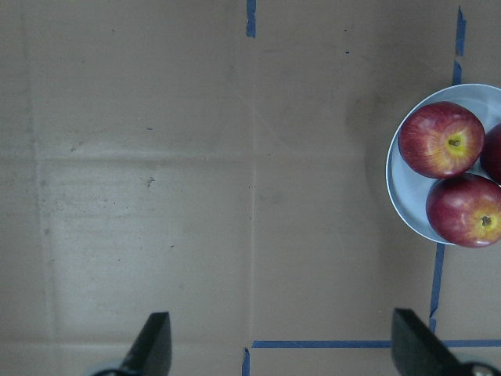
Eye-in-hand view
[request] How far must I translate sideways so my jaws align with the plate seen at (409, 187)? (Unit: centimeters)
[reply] Right 17.0 cm
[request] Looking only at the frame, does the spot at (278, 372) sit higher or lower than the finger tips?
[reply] Lower
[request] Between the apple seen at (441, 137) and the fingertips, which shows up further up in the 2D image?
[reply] The apple seen at (441, 137)
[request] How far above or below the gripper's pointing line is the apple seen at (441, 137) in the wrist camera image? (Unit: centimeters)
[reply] Up 8.9 cm
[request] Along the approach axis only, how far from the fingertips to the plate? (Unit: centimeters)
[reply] Roughly 26.4 cm
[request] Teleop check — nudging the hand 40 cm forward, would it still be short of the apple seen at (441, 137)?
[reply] Nope
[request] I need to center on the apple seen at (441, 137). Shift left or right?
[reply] Right
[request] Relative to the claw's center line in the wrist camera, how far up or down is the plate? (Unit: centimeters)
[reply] Up 3.4 cm
